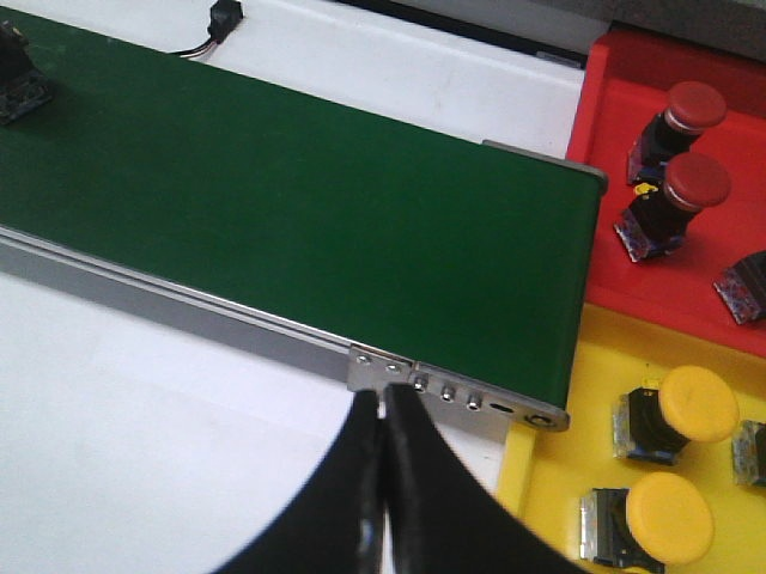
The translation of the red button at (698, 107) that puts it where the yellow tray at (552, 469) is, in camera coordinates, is 103 millimetres to the left, 218 millimetres down and 36 millimetres back.
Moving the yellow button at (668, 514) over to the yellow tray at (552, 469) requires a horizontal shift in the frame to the left.
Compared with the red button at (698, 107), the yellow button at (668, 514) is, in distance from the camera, closer.
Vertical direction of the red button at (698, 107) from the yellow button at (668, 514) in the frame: up
